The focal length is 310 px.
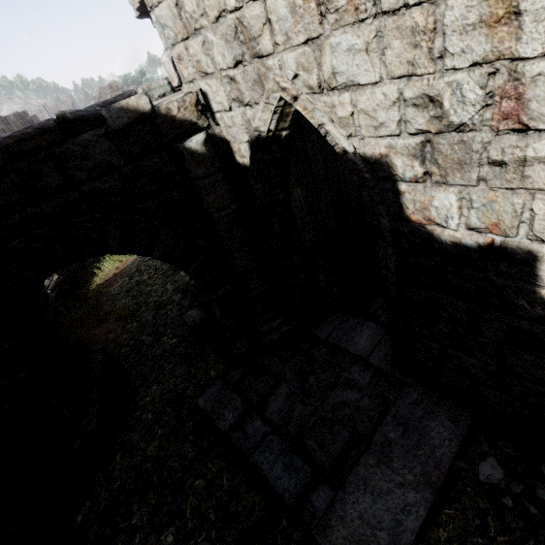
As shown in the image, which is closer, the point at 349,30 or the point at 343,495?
the point at 349,30

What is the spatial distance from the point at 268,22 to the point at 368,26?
101cm

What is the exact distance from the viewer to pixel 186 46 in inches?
142

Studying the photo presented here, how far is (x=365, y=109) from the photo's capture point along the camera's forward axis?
8.52 ft

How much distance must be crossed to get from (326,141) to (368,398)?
12.4ft

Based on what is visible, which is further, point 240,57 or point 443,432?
point 443,432

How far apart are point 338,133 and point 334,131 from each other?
49mm

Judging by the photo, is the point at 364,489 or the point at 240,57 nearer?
the point at 240,57

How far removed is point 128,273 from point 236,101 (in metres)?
10.2

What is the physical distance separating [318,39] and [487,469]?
188 inches

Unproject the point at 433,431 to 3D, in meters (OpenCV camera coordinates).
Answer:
(2.02, 1.98, 4.02)

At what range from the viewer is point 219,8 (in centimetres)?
296

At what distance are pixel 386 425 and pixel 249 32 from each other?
15.9 feet

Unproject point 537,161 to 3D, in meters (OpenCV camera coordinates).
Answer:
(1.73, -0.73, 2.03)

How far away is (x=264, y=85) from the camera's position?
317 centimetres

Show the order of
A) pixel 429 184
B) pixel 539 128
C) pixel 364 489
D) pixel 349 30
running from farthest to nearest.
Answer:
pixel 364 489
pixel 429 184
pixel 349 30
pixel 539 128

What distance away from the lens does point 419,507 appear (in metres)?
3.51

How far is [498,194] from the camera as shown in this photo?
91.0 inches

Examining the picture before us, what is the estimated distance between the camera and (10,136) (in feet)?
10.7

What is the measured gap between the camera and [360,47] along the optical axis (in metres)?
2.32

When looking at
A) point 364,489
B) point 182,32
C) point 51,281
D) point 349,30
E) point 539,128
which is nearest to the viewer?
point 539,128

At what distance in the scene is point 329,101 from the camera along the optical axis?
2.78 meters

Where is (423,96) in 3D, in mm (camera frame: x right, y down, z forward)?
(1100, -1290, 2240)
